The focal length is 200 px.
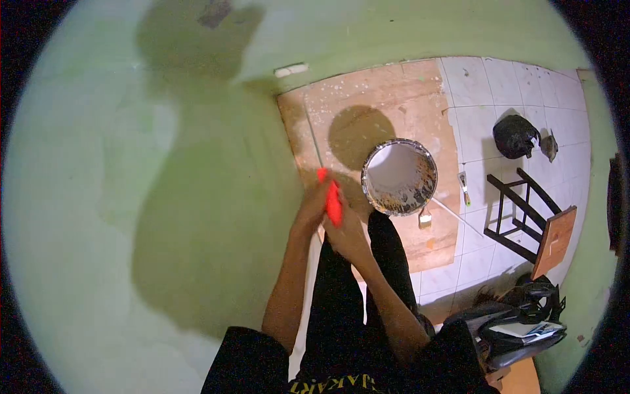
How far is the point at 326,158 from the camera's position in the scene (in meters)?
1.032

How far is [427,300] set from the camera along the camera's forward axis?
120.3 cm

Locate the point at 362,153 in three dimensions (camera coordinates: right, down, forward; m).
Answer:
(0.239, -0.253, 0.970)

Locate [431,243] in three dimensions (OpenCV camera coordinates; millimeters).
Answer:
(710, 236, 1064)

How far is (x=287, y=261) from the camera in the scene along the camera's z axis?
364 millimetres

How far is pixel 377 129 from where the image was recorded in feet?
2.961

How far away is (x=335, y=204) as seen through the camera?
0.389m

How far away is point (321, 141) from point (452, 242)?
991 mm

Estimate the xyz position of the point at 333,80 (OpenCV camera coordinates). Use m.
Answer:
(0.094, -0.602, 0.855)

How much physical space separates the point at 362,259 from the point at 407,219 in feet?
2.727

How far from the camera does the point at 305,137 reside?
1003 millimetres

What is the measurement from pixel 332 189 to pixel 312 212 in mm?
63

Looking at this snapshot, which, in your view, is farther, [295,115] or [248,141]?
[295,115]

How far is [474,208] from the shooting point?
3.019 ft

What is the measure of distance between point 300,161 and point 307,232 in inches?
28.17

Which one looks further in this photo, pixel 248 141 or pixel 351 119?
pixel 351 119

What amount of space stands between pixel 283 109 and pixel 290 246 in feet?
2.682

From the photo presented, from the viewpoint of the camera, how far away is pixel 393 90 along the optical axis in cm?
81.2

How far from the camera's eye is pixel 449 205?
3.140 feet

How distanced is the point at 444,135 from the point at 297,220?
2.971 ft
